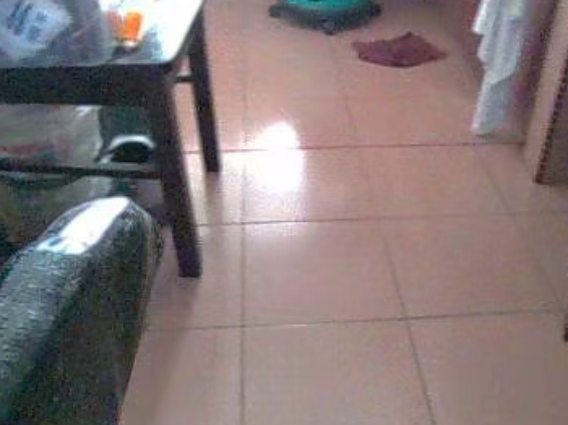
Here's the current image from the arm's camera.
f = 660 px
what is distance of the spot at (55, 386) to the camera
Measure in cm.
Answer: 6.7 centimetres
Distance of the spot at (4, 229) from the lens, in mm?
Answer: 1111 millimetres
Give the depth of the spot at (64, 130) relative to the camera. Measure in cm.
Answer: 108.9 centimetres
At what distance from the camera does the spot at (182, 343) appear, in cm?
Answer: 104.7 centimetres
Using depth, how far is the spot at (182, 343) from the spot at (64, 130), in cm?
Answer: 39.7 centimetres
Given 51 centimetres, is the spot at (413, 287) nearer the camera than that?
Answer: no
